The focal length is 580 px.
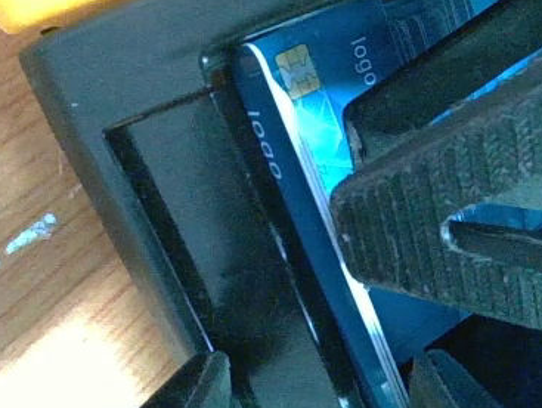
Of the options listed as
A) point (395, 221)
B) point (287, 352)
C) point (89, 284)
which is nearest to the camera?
point (395, 221)

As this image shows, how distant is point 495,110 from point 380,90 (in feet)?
0.13

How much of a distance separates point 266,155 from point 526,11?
1.98 inches

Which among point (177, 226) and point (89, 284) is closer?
point (177, 226)

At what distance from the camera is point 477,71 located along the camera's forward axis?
0.10 m

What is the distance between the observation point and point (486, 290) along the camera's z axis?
0.07 m

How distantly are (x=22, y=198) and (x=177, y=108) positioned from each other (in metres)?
0.05

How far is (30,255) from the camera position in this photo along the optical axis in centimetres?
11.3

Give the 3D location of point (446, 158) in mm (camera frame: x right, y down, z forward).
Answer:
(21, -5, 68)

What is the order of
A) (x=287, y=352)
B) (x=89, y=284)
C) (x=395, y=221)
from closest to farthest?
1. (x=395, y=221)
2. (x=287, y=352)
3. (x=89, y=284)

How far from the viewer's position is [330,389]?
0.10 metres

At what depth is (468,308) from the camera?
0.249ft

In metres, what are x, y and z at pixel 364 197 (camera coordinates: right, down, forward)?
(0.012, -0.001, 0.075)

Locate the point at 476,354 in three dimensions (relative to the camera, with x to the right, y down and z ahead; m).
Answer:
(0.050, 0.036, 0.138)

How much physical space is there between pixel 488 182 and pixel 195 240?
46mm

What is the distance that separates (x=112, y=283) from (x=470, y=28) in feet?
0.28

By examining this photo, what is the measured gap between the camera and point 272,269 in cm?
9.3

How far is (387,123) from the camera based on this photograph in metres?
0.10

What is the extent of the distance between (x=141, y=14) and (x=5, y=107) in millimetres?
46

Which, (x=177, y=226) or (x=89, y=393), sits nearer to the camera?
(x=177, y=226)

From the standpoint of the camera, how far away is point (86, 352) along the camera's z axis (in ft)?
0.39

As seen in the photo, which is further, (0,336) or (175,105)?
(0,336)

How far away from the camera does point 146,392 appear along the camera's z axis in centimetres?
12.8
